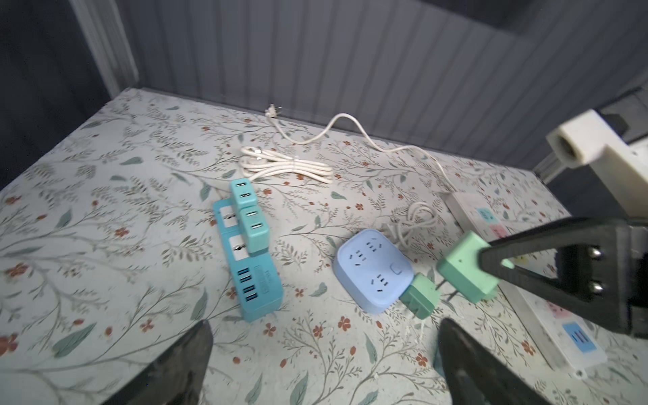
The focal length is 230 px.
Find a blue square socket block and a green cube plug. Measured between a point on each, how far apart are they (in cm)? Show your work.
Blue square socket block: at (257, 283), depth ≈ 26.8 cm
Green cube plug: at (457, 266), depth ≈ 19.9 cm
Difference in the image plane ≈ 19.9 cm
Depth difference = 26.8 - 19.9 = 6.9 cm
Total distance = √(difference in the image plane² + depth difference²) = √(19.9² + 6.9²) = 21.1 cm
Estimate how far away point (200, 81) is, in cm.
54.2
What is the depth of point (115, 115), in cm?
43.2
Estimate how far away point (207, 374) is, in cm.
23.0
